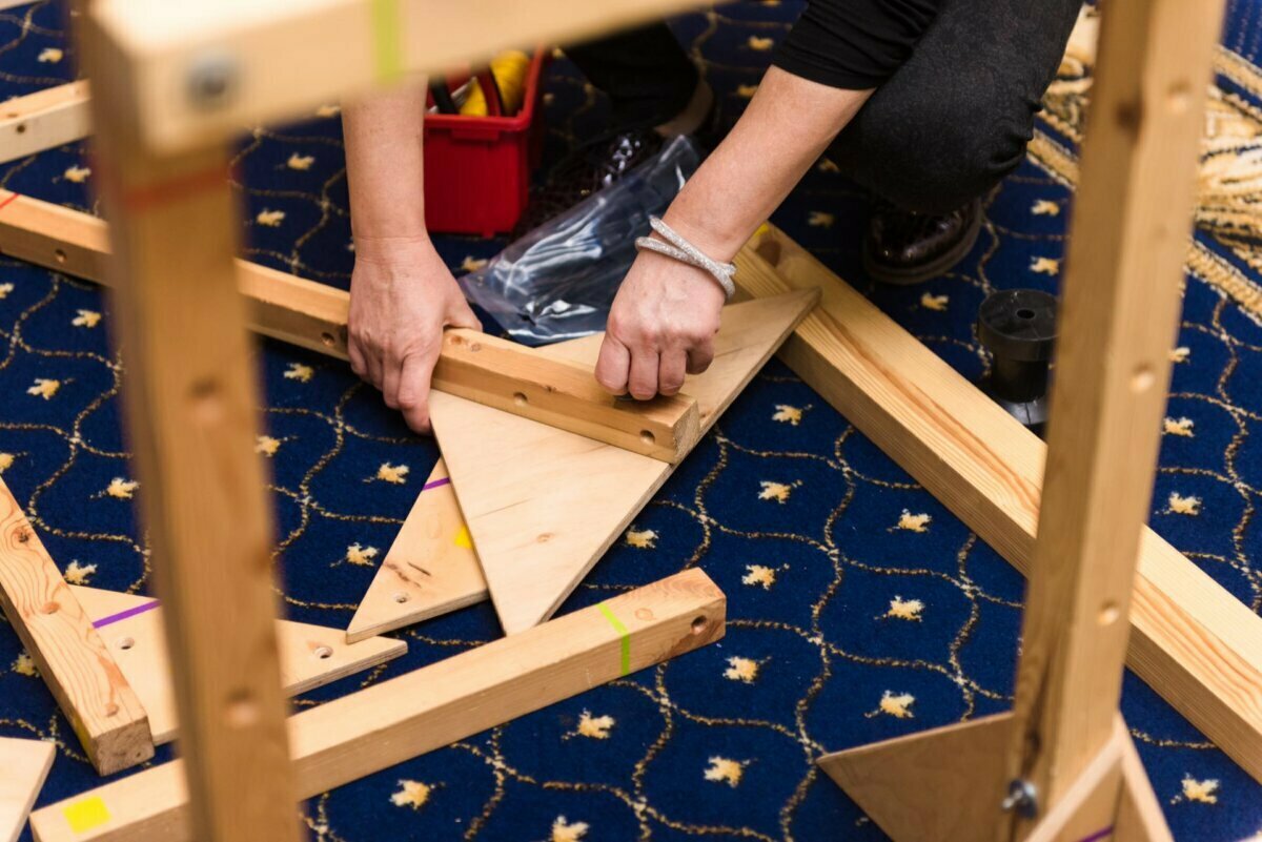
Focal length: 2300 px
### Does the triangular plywood piece @ (578, 475) have a width larger than 0.08 m? True or false?
true

### the red plastic toolbox or the silver sparkly bracelet nearer to camera
silver sparkly bracelet

### The triangular plywood piece @ (578, 475) and the dark leather shoe @ (587, 175): which is further from the camera?
dark leather shoe

### Quick question, how long is the silver sparkly bracelet in metres? Leave out the unit.
0.07

### What's the distance from my viewpoint to the clear plastic bag in metres? Leave out the unit.
1.89

### What is the Euclidean distance between the dark leather shoe @ (587, 175) and the clear plastic bag @ (578, 253) in metres? Leave out the unit.
0.09

